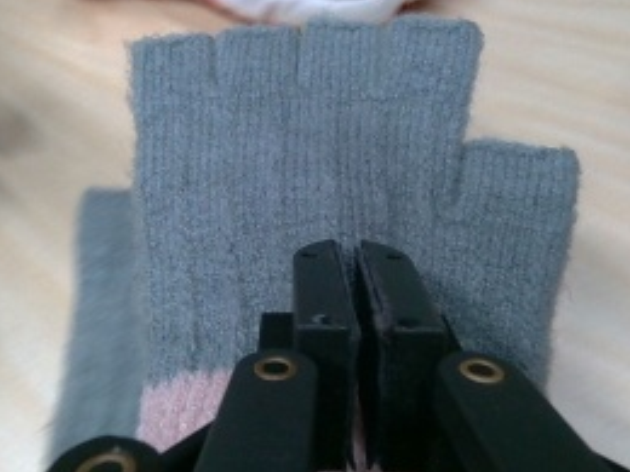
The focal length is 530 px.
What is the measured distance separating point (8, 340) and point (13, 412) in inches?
1.10

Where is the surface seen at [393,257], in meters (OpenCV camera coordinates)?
(0.014, 0.004, 0.097)

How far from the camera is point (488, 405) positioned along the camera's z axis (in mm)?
62

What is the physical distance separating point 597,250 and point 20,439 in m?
0.201

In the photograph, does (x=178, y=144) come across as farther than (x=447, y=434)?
Yes

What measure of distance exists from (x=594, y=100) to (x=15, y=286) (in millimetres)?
234

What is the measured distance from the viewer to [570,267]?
174 millimetres

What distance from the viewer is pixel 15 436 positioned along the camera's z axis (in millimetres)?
170

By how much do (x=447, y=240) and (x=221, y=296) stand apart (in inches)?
1.97

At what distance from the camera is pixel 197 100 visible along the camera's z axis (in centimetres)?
13.0

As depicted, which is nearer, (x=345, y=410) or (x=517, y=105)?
(x=345, y=410)

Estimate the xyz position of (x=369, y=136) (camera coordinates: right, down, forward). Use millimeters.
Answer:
(13, -23, 125)

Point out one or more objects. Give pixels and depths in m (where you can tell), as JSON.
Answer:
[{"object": "pink cuff", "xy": [178, 410]}, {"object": "grey knit fingerless glove", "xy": [316, 136], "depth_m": 0.126}]

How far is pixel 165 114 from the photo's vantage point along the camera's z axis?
12.9 centimetres

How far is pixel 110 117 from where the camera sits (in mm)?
235

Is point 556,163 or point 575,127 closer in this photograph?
point 556,163

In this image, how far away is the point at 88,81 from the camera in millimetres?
249

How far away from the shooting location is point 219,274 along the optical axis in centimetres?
11.5
